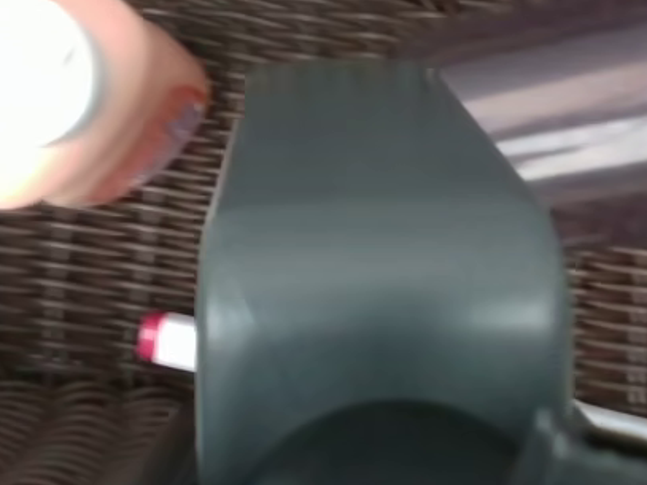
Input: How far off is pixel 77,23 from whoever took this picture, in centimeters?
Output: 18.4 cm
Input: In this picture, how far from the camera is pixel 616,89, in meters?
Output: 0.239 m
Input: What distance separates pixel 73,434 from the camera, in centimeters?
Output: 26.4 cm
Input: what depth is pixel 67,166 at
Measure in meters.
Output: 0.201 m
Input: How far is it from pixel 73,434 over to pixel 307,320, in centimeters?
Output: 19.4 cm
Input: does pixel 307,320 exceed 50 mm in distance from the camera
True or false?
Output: true
